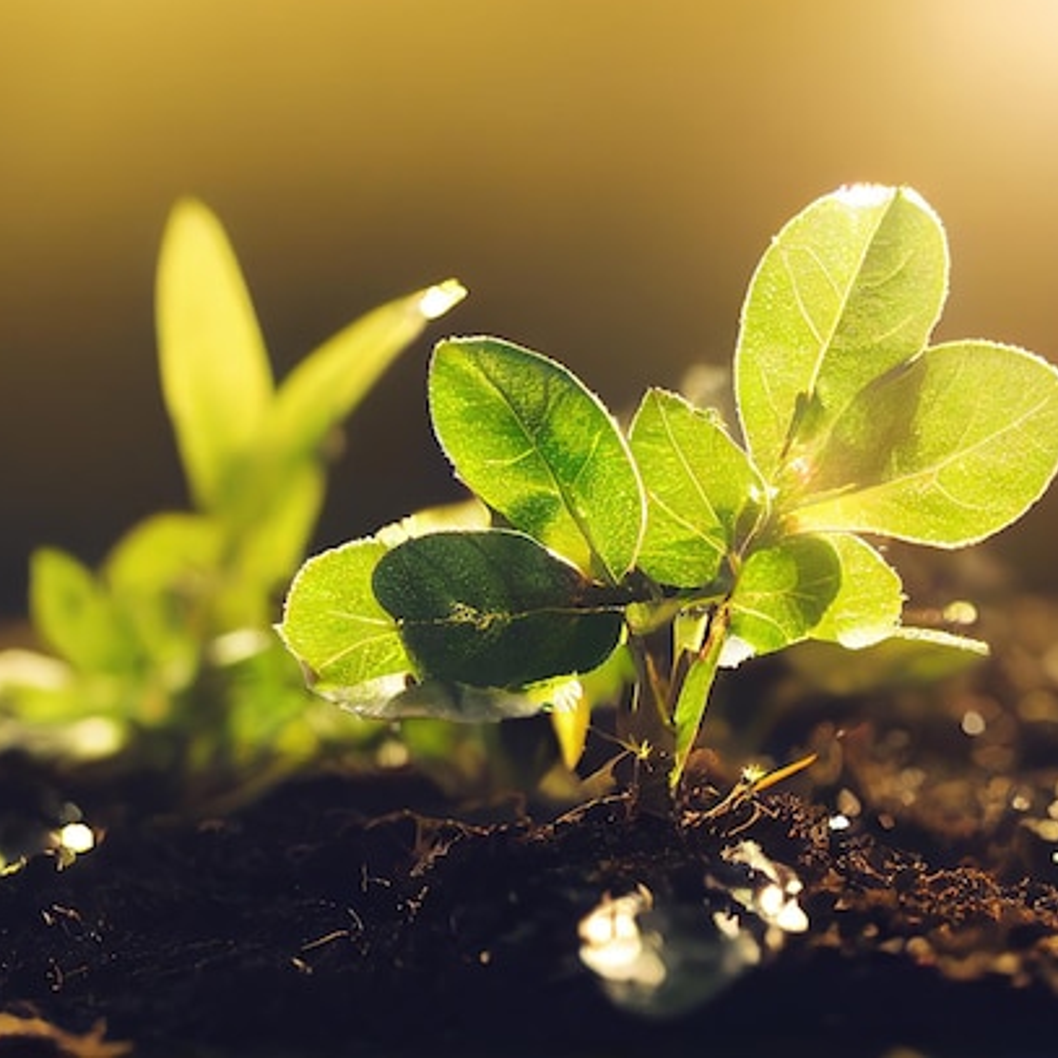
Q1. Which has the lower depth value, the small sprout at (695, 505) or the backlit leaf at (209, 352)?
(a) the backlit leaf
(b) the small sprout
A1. b

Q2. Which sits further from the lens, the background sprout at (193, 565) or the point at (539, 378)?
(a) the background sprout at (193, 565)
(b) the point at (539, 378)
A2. a

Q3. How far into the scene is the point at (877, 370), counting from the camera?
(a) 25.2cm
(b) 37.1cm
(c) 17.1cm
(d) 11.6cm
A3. c

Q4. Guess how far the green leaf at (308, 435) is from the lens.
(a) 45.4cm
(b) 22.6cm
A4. b

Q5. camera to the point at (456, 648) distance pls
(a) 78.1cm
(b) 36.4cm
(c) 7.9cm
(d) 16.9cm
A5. d

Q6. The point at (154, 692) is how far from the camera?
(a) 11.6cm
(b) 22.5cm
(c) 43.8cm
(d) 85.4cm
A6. b

